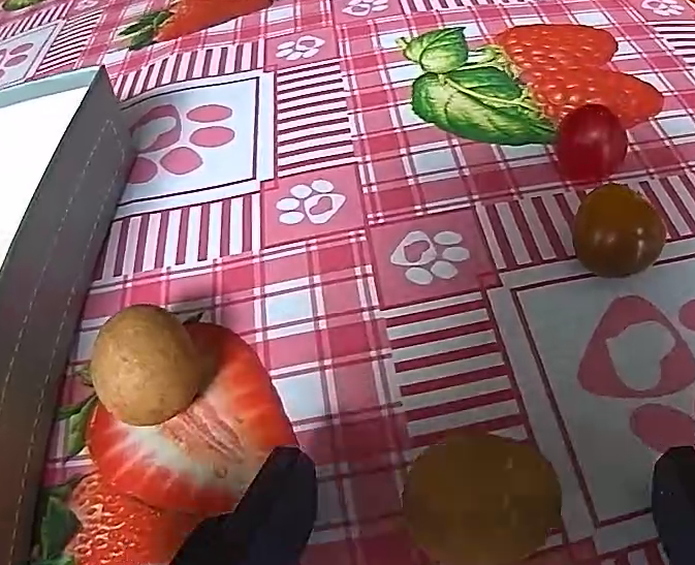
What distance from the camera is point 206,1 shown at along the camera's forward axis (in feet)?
0.958

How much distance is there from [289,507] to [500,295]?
76mm

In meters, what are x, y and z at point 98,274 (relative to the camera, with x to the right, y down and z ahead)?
(-0.074, -0.003, 0.179)

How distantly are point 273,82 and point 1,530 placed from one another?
6.99 inches

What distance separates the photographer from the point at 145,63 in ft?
0.861

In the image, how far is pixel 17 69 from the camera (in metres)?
0.292

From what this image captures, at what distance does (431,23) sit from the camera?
0.244 m

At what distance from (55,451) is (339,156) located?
4.66 inches

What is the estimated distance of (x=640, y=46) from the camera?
8.48 inches

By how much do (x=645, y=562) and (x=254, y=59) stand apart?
22.3 cm

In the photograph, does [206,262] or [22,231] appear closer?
[22,231]

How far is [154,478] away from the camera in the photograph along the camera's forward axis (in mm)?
135

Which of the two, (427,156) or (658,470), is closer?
(658,470)

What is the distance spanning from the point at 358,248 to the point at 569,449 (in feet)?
0.250

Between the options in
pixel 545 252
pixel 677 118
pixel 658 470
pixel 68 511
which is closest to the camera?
pixel 658 470

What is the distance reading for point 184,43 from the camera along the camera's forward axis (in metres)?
0.263

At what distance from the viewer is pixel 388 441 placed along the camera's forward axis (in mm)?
132

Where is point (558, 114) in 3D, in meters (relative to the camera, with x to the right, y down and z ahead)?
(0.067, -0.055, 0.194)

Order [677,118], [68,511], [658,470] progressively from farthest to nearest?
[677,118]
[68,511]
[658,470]

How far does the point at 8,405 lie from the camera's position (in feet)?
0.418

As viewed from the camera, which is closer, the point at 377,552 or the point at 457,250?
the point at 377,552

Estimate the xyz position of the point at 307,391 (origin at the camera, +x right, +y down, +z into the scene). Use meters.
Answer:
(-0.010, 0.025, 0.144)

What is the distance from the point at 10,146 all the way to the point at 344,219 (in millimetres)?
130
